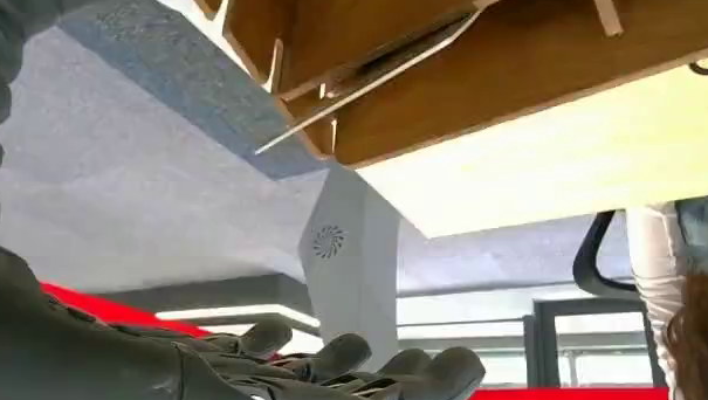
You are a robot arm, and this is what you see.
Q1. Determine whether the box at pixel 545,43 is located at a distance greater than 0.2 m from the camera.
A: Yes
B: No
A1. B

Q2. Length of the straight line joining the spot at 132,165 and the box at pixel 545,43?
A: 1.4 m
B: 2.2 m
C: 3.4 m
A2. B

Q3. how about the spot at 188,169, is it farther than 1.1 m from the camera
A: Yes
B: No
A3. A

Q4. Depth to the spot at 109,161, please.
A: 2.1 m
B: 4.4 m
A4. A

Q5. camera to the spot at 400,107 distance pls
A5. 0.2 m

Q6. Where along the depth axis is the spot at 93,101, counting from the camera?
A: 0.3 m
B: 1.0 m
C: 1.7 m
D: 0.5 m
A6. C

